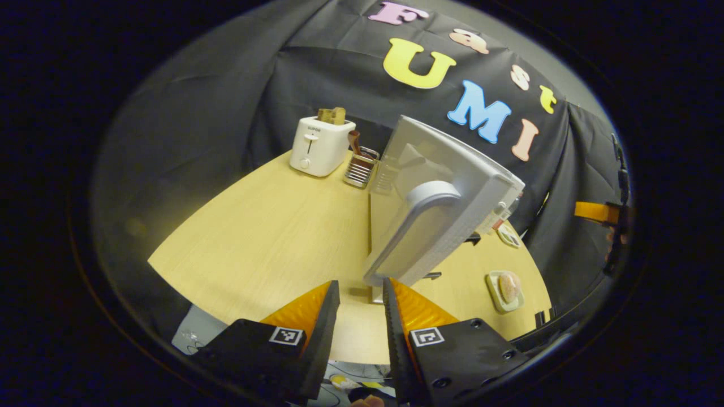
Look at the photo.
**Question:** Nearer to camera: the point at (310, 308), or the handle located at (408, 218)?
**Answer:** It looks like the point at (310, 308) is nearer.

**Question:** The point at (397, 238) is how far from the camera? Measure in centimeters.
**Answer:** 17.1 cm.

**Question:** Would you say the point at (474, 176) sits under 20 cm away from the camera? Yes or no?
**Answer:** Yes.

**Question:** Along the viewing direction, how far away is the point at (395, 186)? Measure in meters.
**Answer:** About 0.306 m from the camera.

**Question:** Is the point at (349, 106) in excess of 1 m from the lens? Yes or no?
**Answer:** No.

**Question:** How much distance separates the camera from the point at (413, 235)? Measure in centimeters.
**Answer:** 18.8 cm, roughly.

